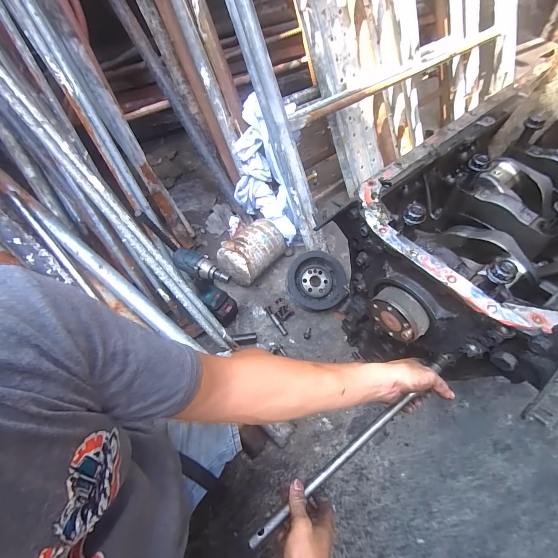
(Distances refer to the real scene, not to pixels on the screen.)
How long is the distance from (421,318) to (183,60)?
38.47 inches

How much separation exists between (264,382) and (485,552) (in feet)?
2.15

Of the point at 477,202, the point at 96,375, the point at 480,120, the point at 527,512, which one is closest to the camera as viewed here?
the point at 96,375

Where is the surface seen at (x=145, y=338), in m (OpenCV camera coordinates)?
(-0.132, 0.059, 0.296)

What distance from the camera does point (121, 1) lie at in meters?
0.92

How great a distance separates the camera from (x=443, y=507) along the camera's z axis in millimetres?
662

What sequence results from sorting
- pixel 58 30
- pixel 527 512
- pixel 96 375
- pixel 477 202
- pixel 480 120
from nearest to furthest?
pixel 96 375 < pixel 477 202 < pixel 480 120 < pixel 527 512 < pixel 58 30

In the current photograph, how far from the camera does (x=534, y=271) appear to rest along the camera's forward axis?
1.547 feet

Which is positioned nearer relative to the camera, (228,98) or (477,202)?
(477,202)

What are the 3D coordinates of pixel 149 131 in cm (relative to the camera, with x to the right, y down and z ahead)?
(-69.3, -78.9, 160.5)

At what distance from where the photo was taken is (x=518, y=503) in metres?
0.66

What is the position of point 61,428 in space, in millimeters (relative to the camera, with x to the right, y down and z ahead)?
(-154, 106, 213)

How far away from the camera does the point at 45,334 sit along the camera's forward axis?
212 millimetres

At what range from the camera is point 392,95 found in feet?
3.49

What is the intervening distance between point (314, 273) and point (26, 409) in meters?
0.83

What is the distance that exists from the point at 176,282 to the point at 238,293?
9.98 inches

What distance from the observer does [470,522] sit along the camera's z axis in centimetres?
64.3

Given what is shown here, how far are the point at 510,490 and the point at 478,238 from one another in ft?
1.98

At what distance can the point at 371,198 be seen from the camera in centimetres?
49.5

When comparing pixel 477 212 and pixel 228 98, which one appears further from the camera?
pixel 228 98

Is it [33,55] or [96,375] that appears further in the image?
[33,55]

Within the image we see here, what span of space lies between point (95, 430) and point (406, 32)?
4.527ft

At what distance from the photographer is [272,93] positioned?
0.77m
